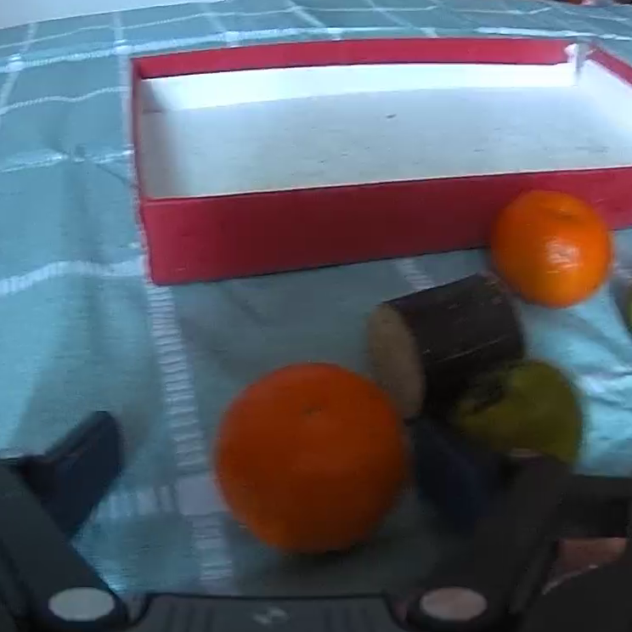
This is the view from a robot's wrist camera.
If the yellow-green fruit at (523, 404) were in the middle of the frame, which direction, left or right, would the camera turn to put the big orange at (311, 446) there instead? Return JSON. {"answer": "left"}
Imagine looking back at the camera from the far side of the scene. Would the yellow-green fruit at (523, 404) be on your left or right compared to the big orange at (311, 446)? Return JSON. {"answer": "left"}
